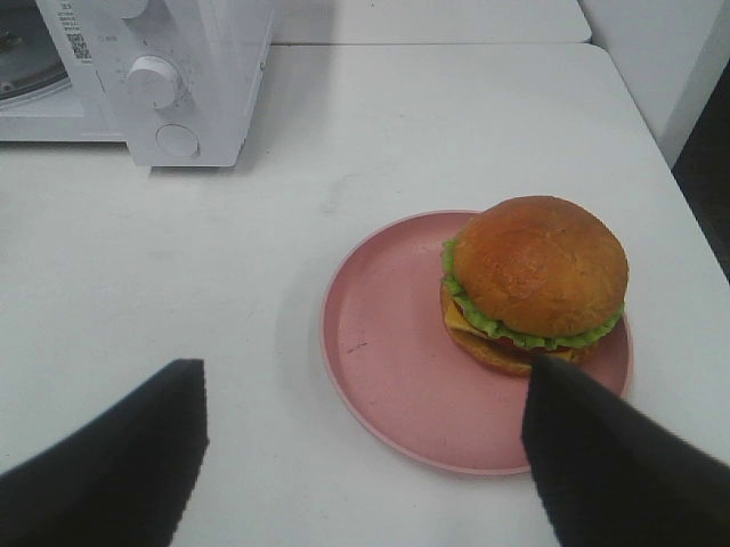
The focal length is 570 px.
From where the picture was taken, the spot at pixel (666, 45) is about 0.547 meters away.
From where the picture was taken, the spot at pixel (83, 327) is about 0.427 meters away.
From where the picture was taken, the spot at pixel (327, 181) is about 0.527 meters away.
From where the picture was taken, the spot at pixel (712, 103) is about 0.533 meters away.
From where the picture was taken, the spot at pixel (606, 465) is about 0.088 meters away.
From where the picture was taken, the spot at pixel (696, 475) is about 0.075 meters away.
